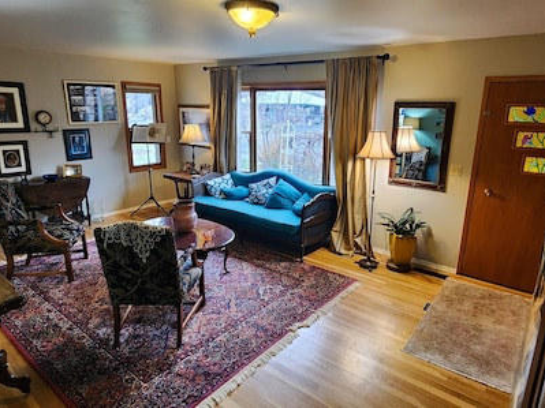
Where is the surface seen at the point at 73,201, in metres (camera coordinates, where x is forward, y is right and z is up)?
(4.97, -2.64, 0.04)

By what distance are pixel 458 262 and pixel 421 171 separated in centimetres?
106

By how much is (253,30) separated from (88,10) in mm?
1238

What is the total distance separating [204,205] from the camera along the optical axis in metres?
4.96

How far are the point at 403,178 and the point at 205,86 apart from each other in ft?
11.4

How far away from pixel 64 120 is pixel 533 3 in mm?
5318

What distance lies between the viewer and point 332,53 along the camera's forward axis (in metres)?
4.26

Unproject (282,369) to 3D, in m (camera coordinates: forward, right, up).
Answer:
(2.45, 0.07, -1.12)

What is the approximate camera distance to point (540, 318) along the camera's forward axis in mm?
1477

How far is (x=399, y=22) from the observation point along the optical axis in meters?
2.79

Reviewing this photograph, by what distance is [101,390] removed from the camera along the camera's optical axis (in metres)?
2.28

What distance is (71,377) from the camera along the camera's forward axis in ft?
7.85

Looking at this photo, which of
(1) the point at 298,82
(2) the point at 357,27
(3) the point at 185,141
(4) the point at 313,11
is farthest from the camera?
(3) the point at 185,141

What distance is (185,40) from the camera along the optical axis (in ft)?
12.6

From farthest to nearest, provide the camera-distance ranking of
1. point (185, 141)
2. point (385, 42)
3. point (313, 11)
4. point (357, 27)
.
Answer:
point (185, 141)
point (385, 42)
point (357, 27)
point (313, 11)

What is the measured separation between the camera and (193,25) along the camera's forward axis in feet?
10.2

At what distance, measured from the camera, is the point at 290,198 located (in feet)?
15.2

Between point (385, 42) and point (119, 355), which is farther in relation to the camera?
point (385, 42)

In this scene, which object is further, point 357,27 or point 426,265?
point 426,265

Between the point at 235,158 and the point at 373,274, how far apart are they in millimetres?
2721

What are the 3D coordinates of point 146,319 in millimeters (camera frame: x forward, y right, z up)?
(3019, -1017, -949)

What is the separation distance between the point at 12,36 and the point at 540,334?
487 centimetres

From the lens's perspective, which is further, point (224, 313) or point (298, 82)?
point (298, 82)
